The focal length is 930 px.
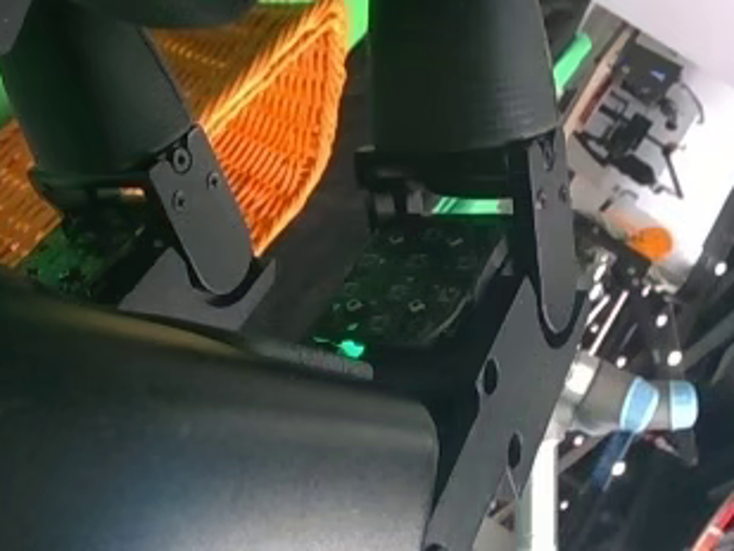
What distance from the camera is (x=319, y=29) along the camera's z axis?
1.510ft

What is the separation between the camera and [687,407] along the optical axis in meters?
1.33

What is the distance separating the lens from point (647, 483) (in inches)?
245.68

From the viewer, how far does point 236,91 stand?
414 mm

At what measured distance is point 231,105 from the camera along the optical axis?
0.41 meters

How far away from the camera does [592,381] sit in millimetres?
1299
